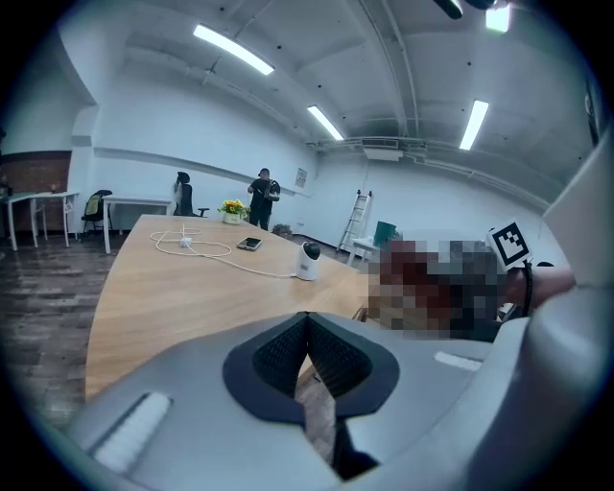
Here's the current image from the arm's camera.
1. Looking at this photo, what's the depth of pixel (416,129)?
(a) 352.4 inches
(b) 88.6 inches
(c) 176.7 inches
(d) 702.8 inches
b
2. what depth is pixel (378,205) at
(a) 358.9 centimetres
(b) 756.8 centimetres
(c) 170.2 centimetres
a
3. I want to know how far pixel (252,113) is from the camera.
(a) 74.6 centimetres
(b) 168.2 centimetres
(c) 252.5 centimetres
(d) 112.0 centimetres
c
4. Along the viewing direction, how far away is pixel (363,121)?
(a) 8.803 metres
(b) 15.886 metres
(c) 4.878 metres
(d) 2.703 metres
d
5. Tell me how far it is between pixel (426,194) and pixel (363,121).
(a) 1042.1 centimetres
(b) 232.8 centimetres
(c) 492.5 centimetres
b
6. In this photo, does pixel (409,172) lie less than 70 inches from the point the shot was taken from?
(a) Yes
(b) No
b
